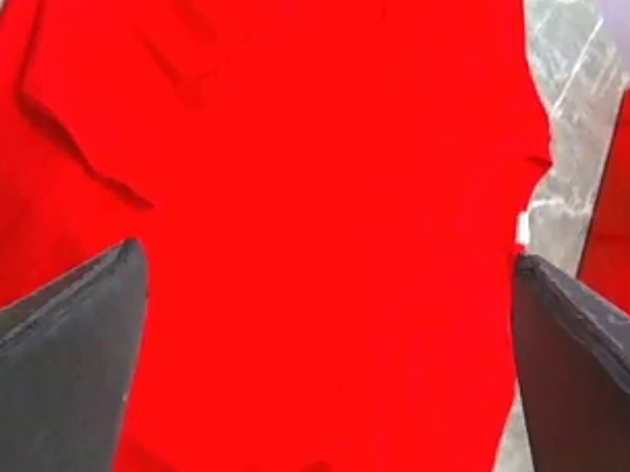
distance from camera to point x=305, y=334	19 inches
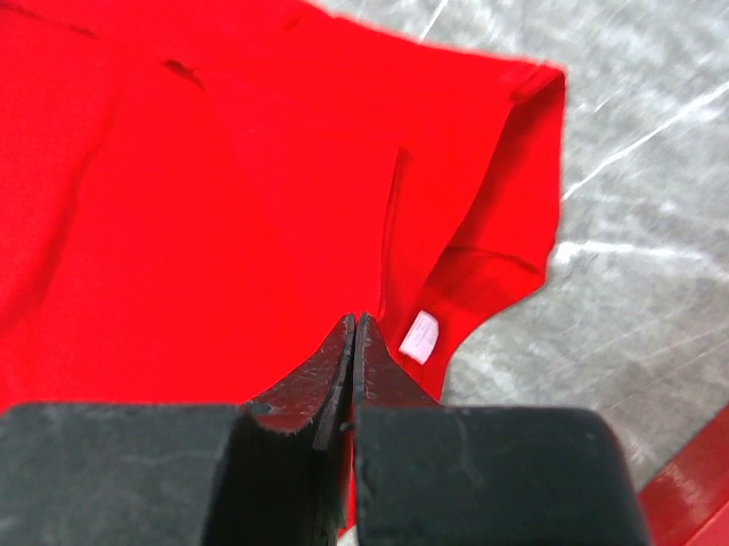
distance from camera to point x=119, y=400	12 inches
